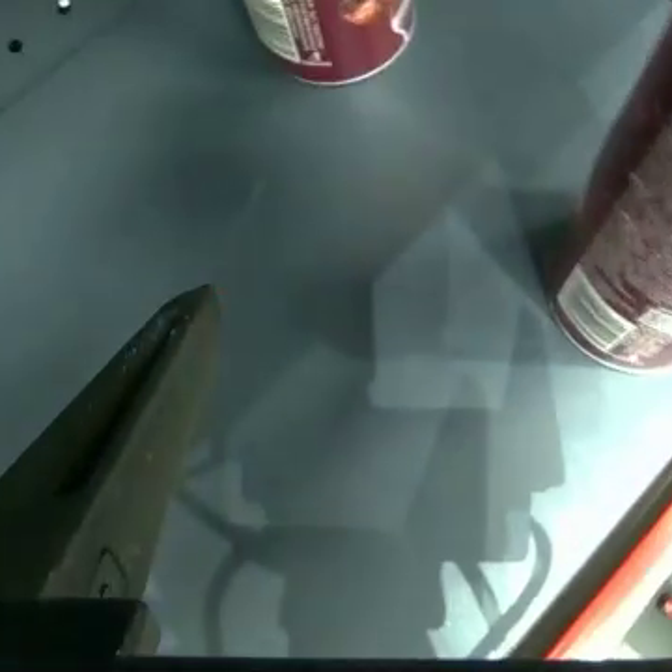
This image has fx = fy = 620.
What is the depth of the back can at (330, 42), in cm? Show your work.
Actual span ≈ 5.9 cm
Endpoints: (260, 42), (409, 42)
Apparent span = 409 − 260 = 149 px
Distance from the camera = focal length × actual span / apparent span = 620 × 5.9 / 149 = 24.6 cm
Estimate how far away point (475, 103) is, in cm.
24.9
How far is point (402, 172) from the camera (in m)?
0.240
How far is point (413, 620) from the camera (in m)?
0.196
